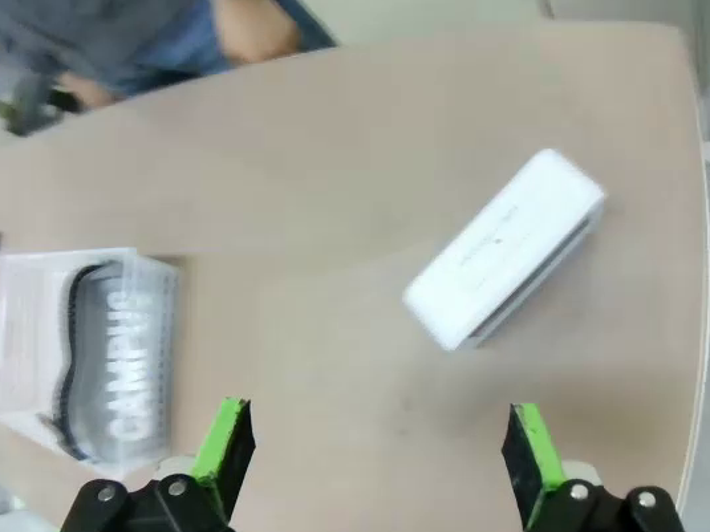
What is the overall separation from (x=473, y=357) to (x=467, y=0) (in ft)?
4.18

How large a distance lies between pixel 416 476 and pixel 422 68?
0.33 m

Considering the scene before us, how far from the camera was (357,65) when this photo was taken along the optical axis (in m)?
0.41

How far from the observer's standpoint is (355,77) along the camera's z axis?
0.41 m

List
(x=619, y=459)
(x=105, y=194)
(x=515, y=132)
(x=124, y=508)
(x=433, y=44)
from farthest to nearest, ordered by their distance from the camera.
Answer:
(x=105, y=194) → (x=433, y=44) → (x=515, y=132) → (x=619, y=459) → (x=124, y=508)

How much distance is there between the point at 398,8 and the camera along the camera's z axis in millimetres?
1341

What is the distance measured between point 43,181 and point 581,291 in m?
0.71

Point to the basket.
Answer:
[17,334]

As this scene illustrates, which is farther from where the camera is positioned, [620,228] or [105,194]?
[105,194]

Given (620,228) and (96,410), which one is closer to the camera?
(620,228)

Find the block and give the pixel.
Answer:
(504, 247)

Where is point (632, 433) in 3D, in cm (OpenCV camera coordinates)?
(19.4, 11.7, 28.2)

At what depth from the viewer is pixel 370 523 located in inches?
13.60

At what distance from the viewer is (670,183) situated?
29.3cm

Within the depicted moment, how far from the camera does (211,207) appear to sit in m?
0.45

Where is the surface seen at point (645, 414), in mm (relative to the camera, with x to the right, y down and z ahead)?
(202, 103, 281)

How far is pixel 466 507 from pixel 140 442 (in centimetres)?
29.7

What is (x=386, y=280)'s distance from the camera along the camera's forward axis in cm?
37.1

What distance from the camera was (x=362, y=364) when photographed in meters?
0.37
